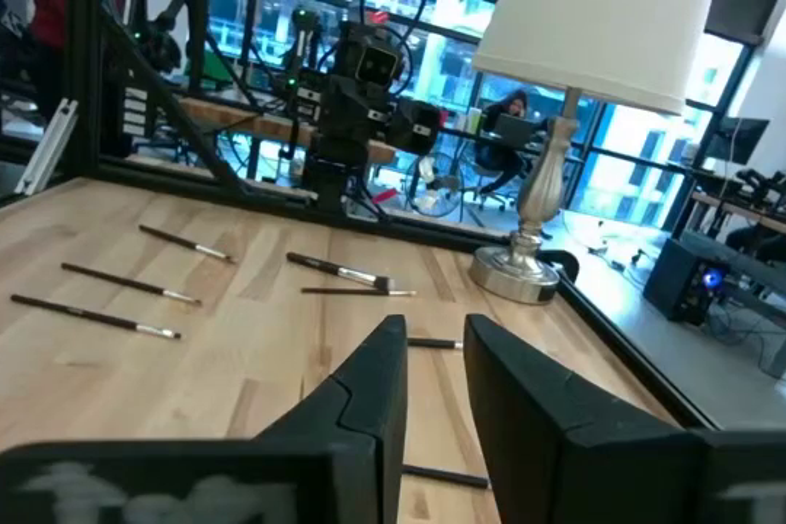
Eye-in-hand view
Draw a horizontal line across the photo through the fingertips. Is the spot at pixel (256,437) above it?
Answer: No
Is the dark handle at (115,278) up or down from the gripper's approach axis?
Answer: Down
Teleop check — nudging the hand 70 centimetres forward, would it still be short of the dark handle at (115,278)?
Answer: No
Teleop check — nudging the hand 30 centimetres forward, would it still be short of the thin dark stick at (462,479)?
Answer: No
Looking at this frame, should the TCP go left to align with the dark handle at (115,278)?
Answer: Yes
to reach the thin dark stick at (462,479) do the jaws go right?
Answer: Yes
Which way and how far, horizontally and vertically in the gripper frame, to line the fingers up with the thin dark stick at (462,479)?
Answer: 3.2 centimetres to the right, 19.6 centimetres down
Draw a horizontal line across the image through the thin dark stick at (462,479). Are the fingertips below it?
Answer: No
